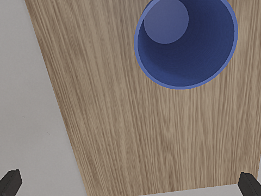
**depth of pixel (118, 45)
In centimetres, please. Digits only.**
30.4

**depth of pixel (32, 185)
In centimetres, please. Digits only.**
41.5

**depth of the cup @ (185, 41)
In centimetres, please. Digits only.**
28.2

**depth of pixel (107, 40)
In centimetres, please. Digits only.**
30.1

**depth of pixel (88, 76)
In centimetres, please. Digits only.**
32.3

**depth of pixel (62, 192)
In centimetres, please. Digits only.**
42.5

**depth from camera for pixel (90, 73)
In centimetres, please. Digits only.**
32.1

